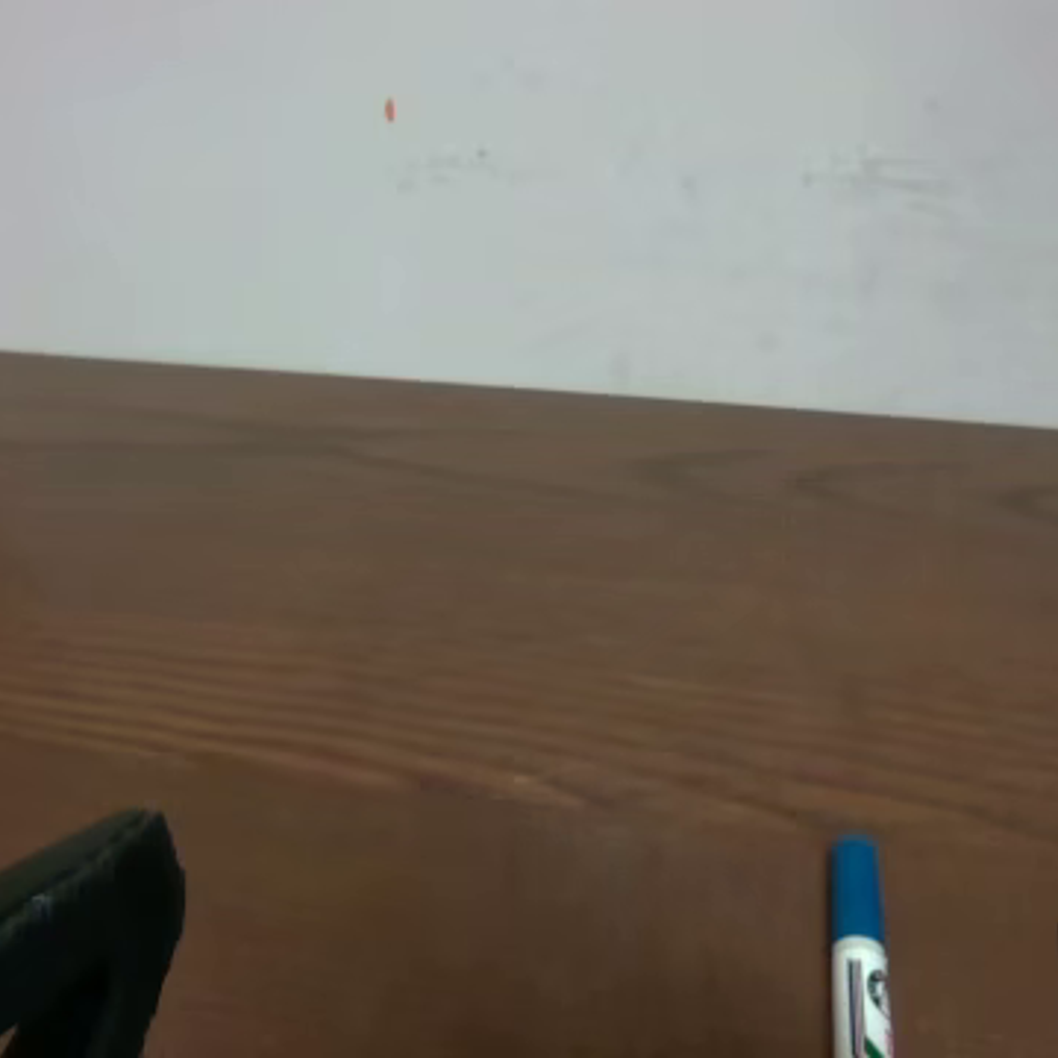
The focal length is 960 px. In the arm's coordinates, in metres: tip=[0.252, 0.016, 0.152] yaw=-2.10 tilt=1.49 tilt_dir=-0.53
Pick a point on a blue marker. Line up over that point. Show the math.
Blue marker: at (859, 965)
Spot straight below the gripper: below the image
Offset right in the image ≈ 0.073 m
Offset up in the image ≈ 0.097 m
Image right, in the arm's axes = (cos(yaw), sin(yaw)) = (cos(-2.10), sin(-2.10)) = (-0.505, -0.863)
Image up, in the arm's axes = (-sin(yaw), cos(yaw)) = (0.863, -0.505)
Move = offset right × image right + offset up × image up = 0.073 × (-0.505, -0.863) + 0.097 × (0.863, -0.505) = (0.047, -0.112) m
Target = tip + move = (0.252, 0.016) + (0.047, -0.112) = (0.299, -0.096) m
Distance to move = √(0.047² + (-0.112)²) = 0.121 m
Already lined up (within 0.02 m)? 0.121 ≥ 0.02, so no
